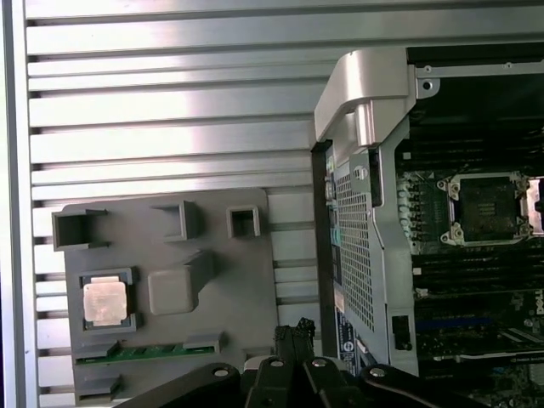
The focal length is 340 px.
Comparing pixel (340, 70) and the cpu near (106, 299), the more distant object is the cpu near (106, 299).
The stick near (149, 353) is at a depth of 0.335 metres.
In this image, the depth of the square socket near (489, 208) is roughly 0.347 metres.
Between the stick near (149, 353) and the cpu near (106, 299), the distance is 0.069 metres.
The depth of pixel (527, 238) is 0.345 metres.
